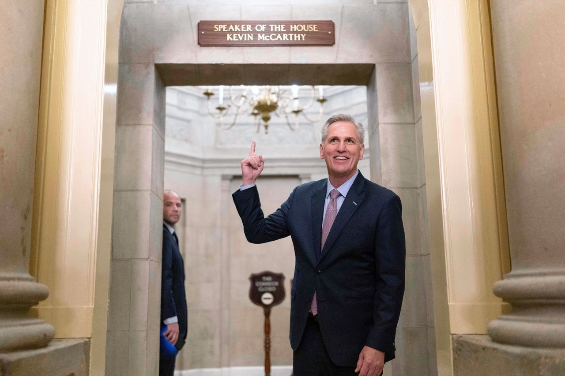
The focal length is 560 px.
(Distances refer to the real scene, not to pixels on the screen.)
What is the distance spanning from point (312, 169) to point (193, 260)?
94.3 inches

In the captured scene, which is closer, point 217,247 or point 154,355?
point 154,355

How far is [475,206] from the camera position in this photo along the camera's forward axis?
2551 mm

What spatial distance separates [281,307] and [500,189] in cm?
652

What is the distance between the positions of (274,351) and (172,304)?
15.7 ft

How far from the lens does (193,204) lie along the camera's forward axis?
8922mm

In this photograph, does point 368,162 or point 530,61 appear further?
point 368,162

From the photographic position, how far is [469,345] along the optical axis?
2293mm

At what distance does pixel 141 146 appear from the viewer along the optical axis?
3.93 m

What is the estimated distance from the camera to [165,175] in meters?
8.48

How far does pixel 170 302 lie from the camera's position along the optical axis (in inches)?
168

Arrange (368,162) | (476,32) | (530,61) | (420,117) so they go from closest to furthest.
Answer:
(530,61)
(476,32)
(420,117)
(368,162)

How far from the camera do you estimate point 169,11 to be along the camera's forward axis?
4086mm

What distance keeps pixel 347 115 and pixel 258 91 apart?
5881mm

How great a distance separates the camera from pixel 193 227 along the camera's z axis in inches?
347

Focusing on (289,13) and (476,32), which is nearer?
(476,32)

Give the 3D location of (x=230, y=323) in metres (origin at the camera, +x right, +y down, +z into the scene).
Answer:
(-0.81, 2.13, 8.81)

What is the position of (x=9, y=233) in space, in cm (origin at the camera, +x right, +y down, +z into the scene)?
(-108, 18, 223)

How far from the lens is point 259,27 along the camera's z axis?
4074 mm

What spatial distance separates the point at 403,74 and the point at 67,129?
239cm

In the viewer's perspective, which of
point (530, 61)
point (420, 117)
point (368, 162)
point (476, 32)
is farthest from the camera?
point (368, 162)

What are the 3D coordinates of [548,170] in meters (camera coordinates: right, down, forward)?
(1.01, -0.07, 2.12)

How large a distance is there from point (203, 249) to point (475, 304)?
675 centimetres
